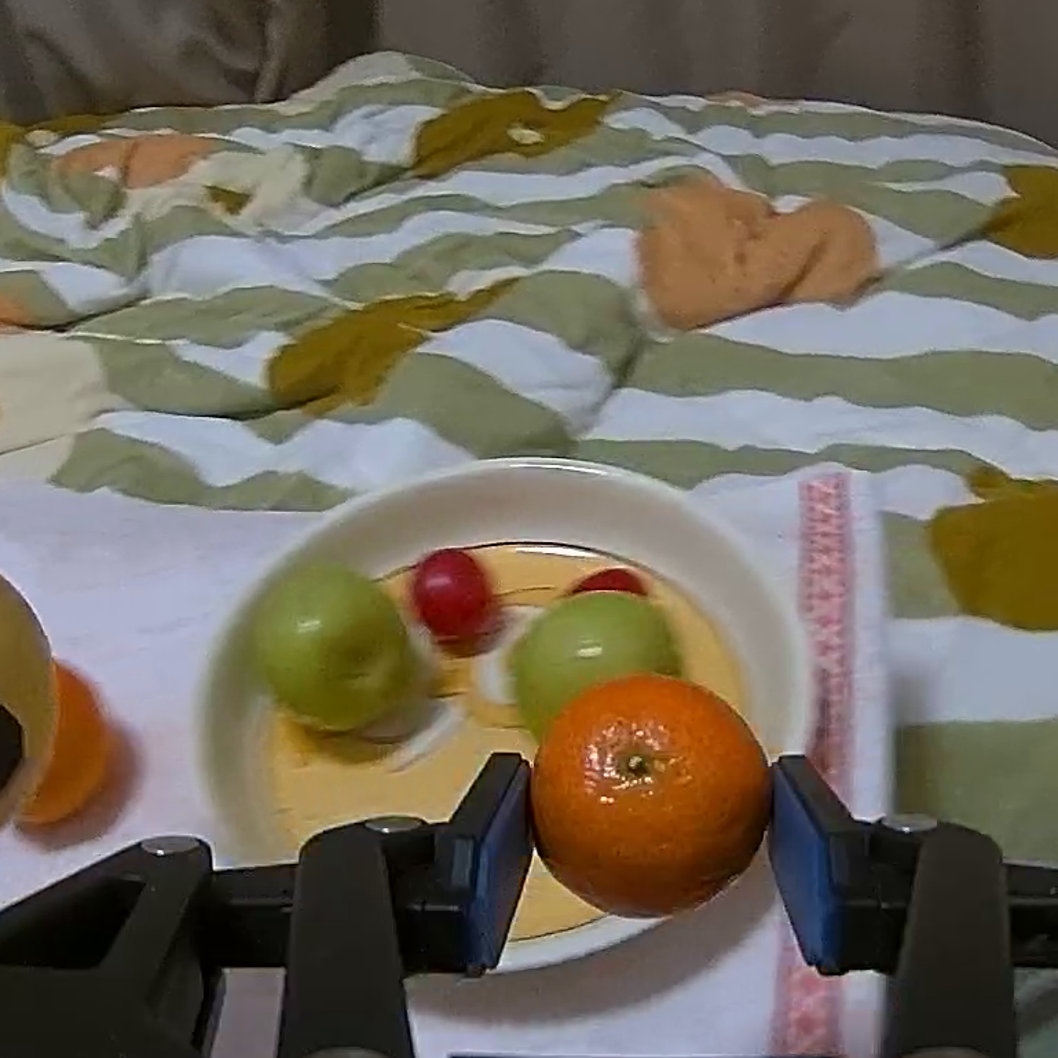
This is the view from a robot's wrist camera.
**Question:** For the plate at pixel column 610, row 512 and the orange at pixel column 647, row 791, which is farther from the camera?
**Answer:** The plate.

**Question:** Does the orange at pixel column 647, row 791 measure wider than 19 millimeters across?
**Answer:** Yes.

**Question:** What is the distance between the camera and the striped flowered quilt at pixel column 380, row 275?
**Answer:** 914 millimeters.

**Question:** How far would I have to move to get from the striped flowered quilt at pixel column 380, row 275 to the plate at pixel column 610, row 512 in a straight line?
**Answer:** 627 millimeters.

